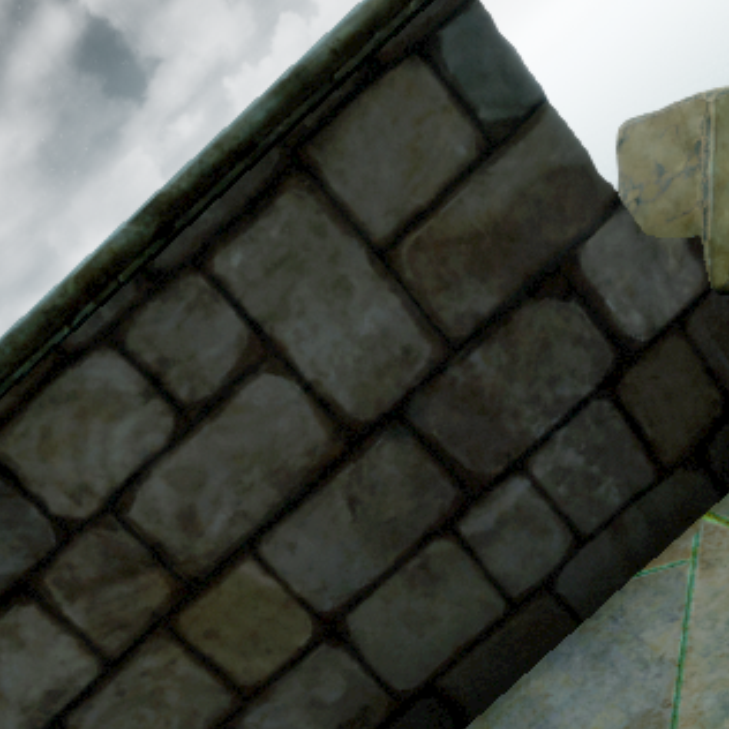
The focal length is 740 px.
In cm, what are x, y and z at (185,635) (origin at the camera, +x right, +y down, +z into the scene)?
(-48, 73, 186)

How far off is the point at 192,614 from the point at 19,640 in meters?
0.45

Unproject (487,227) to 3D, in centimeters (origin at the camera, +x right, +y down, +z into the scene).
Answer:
(31, -34, 200)

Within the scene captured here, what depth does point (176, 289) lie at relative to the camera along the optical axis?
1838 millimetres

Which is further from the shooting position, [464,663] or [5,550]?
[464,663]

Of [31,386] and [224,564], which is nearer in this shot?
[31,386]

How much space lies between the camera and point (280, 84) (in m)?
1.85

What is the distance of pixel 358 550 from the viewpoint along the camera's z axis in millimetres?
1957

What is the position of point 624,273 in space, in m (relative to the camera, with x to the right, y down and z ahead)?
(0.68, -0.23, 2.09)

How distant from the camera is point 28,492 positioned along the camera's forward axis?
5.80ft

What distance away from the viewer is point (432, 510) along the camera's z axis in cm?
199

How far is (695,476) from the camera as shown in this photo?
2.16 m

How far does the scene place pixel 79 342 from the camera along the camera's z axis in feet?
5.85

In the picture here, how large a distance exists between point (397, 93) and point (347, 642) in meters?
1.43

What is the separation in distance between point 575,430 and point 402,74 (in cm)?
102

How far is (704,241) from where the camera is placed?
214 cm

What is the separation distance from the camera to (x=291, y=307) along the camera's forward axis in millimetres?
1898

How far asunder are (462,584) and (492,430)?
440 millimetres

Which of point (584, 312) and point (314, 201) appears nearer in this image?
point (314, 201)

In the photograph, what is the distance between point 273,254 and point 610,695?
1.39 metres

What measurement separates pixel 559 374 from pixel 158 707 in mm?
1413
